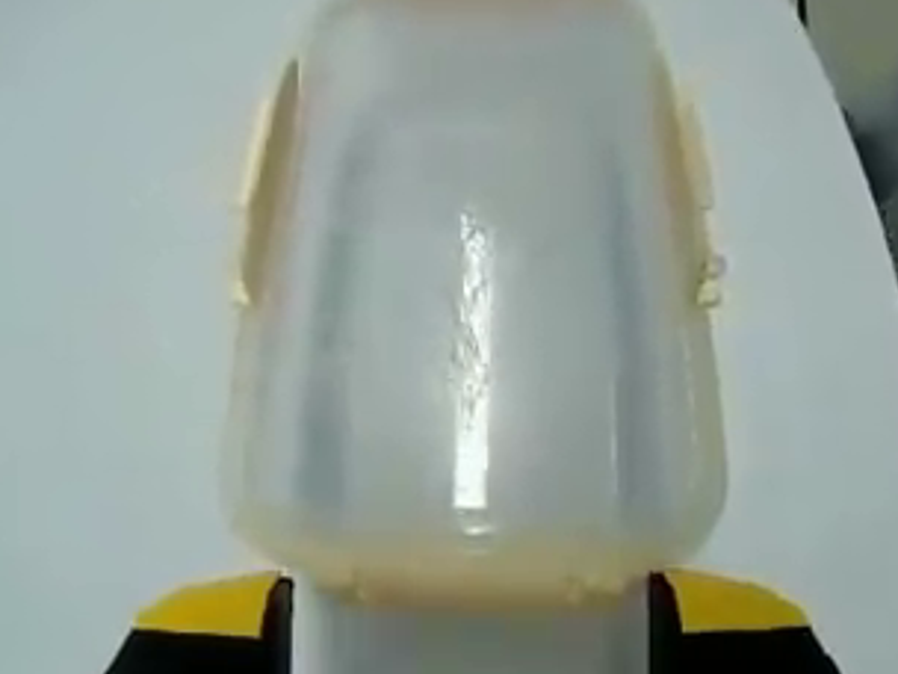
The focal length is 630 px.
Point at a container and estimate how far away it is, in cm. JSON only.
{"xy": [474, 421], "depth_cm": 19.5}
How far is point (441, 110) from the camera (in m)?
0.249
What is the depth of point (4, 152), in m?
0.249
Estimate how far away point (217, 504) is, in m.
0.182
